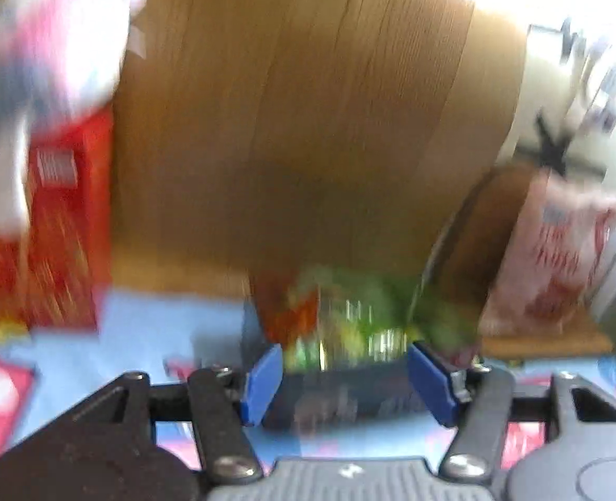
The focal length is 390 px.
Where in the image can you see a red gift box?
(62, 248)

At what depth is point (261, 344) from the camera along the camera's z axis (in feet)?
1.034

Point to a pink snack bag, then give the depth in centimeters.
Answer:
(555, 244), 42.4 centimeters

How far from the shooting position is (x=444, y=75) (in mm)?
339

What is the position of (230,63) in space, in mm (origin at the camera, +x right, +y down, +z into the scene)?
(-78, -178, 337)

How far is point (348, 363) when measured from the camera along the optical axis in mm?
287

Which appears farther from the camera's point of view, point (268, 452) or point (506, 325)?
point (506, 325)

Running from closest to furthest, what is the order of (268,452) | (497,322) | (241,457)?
(241,457) → (268,452) → (497,322)

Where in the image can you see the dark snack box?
[341, 396]

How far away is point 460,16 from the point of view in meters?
0.308

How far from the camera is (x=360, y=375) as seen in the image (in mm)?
297

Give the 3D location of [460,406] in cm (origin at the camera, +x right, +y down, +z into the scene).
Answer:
(3.8, 4.0, 8.8)

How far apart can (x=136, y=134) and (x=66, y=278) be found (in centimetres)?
16.1

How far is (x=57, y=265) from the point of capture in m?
0.304

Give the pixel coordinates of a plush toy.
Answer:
(37,35)

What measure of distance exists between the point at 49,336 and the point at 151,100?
25.7cm

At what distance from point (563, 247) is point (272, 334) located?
1.254 ft

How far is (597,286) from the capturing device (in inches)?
23.67

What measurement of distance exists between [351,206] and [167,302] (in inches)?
9.30

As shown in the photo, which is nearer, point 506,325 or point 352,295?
point 352,295

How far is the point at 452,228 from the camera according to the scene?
0.493 meters
